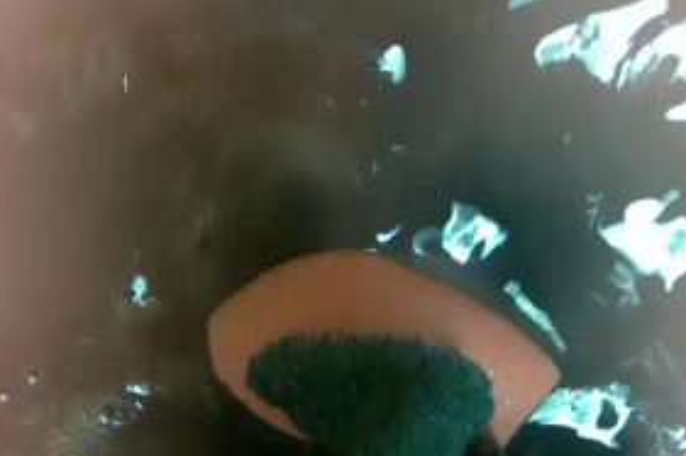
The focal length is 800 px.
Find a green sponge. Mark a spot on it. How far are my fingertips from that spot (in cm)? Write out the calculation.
Where the fingertips would meet: pixel (389, 443), depth ≈ 9.5 cm
Green sponge: pixel (386, 396), depth ≈ 8.0 cm
Ahead = object depth - fingertip depth = 8.0 - 9.5 = -1.5 cm
Right of the fingertips ≈ 0.0 cm
Down from the fingertips ≈ -1.0 cm
Distance = √(ahead² + right² + down²) = √((-1.5)² + 0.0² + (-1.0)²) = 1.8 cm
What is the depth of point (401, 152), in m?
0.100
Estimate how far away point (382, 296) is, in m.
0.086
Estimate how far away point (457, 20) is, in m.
0.099
